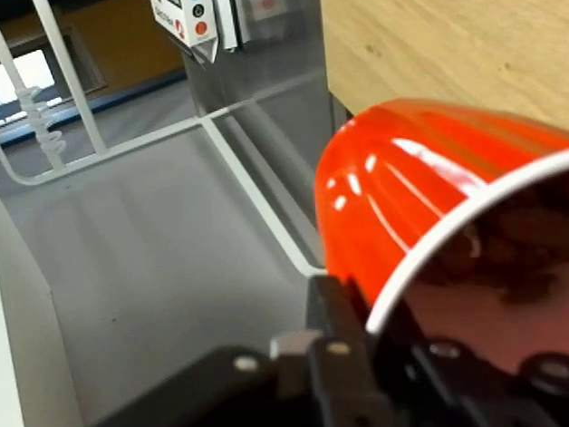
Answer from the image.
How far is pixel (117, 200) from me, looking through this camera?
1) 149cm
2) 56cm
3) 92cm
1)
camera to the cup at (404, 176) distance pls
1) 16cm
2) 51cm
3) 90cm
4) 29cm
1)
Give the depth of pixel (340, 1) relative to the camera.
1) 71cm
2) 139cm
1)
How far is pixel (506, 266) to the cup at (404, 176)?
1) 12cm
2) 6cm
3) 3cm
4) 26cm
2)
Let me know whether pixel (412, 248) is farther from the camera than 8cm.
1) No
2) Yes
2)
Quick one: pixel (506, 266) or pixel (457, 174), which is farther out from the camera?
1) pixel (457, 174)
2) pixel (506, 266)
2)
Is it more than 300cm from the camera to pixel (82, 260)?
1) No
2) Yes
1)
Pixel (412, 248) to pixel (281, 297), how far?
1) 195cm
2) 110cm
2)
